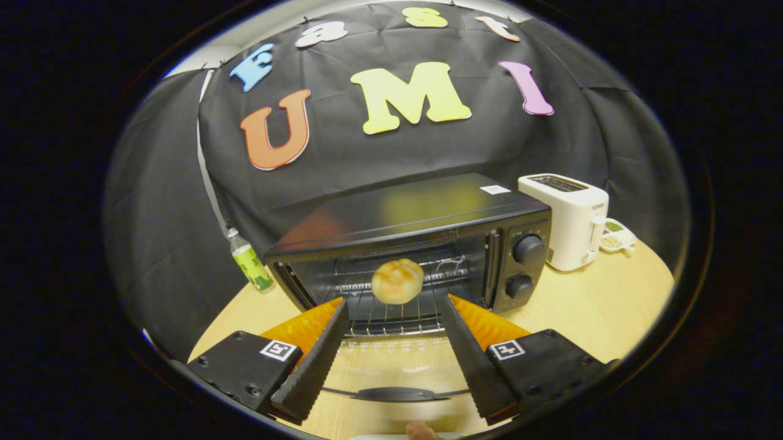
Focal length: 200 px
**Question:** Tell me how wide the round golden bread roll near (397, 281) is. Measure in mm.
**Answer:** 64 millimetres.

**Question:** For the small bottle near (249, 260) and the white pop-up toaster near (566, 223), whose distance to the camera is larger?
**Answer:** The small bottle.

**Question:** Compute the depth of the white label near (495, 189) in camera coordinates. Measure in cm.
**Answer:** 22.8 centimetres.

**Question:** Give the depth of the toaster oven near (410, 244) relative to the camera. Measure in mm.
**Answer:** 175 millimetres.

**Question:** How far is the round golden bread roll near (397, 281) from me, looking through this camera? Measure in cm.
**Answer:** 22.8 centimetres.

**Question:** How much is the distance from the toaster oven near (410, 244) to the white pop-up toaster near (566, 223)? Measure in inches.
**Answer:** 10.4 inches.

